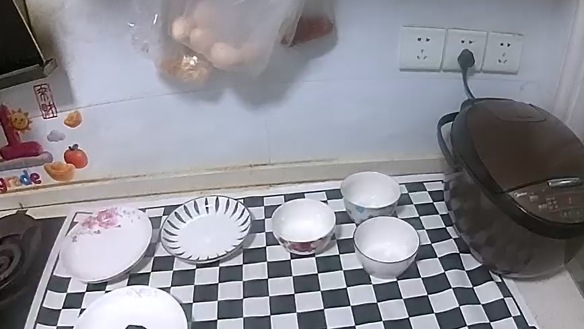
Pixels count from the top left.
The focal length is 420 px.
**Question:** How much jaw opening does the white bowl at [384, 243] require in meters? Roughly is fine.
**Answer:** 0.10

